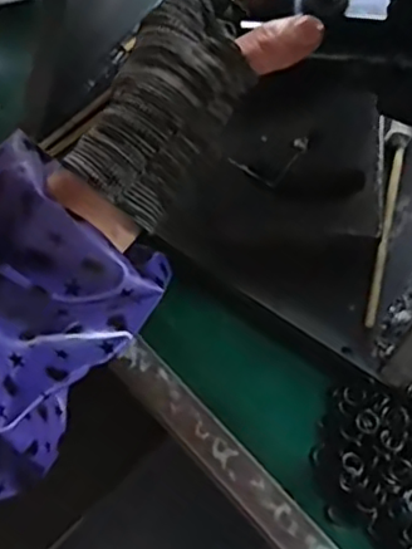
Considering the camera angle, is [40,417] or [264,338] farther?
[264,338]

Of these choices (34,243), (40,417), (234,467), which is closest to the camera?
(34,243)

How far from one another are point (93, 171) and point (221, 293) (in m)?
0.14

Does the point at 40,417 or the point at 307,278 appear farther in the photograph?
the point at 307,278

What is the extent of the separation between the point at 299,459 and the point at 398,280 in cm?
10.9

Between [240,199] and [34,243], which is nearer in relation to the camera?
[34,243]

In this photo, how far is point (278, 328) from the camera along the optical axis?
1.293 ft

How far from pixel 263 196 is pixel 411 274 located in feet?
0.30

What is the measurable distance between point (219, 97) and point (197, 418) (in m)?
0.17

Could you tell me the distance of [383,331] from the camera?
15.03 inches

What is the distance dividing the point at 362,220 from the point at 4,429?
21.1 centimetres

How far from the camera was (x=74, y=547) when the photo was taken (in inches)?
20.49

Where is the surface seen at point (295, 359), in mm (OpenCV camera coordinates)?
(48, 45, 390)

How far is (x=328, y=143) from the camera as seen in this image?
39.1 centimetres

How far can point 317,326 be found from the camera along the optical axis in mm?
385

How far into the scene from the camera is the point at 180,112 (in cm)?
28.0

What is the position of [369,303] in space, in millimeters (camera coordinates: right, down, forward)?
(86, 15, 382)

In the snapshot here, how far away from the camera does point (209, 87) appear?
0.921 feet

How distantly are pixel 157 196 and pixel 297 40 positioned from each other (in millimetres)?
85

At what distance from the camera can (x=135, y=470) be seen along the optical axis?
56.3 centimetres

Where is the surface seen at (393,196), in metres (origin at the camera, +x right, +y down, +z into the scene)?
(0.104, -0.044, 0.402)

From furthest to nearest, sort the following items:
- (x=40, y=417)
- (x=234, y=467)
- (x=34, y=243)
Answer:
(x=234, y=467) > (x=40, y=417) > (x=34, y=243)

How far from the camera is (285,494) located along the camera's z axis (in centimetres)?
36.4
